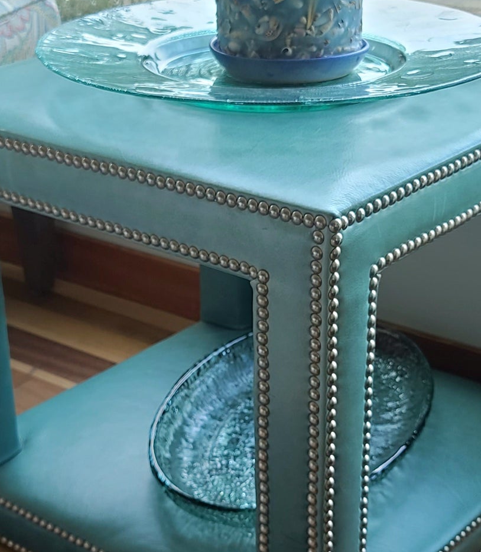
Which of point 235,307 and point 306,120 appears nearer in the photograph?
point 306,120

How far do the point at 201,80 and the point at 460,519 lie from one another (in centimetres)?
47

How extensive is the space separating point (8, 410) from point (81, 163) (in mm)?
355

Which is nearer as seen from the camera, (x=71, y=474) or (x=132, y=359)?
(x=71, y=474)

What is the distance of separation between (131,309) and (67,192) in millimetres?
749

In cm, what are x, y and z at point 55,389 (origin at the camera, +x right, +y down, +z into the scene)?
(-24, 15, 134)

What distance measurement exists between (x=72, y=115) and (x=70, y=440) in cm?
39

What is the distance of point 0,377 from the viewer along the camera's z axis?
1.03m

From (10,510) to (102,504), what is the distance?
0.10 meters

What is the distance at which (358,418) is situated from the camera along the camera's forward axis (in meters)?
0.75

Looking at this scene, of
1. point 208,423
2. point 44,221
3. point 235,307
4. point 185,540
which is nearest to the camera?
point 185,540

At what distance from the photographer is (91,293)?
1.62 meters

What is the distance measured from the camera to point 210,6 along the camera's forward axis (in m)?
1.10

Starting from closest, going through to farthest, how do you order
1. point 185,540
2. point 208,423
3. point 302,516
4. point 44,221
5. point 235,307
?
point 302,516 → point 185,540 → point 208,423 → point 235,307 → point 44,221

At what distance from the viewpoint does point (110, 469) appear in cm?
105

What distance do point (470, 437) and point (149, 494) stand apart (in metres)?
0.35

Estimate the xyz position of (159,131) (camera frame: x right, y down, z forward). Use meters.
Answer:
(-0.06, -0.11, 0.82)

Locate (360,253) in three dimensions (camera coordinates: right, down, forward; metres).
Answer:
(0.08, -0.01, 0.70)

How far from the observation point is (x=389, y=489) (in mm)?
1010

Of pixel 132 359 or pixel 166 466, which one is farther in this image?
pixel 132 359

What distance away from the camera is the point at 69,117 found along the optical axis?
0.86 m

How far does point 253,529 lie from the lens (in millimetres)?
954

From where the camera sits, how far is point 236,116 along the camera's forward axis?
0.84m
